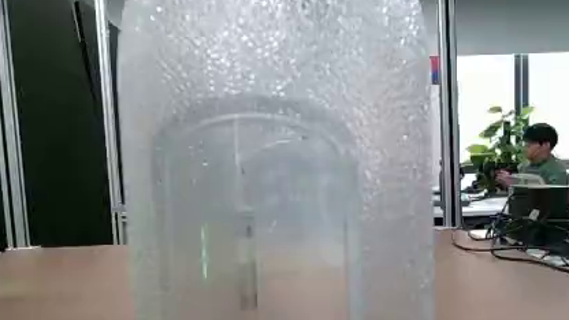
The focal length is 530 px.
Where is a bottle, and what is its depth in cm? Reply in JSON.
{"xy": [274, 66], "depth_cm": 11.8}
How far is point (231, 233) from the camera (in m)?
0.134
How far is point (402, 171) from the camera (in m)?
0.130
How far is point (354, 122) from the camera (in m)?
0.123
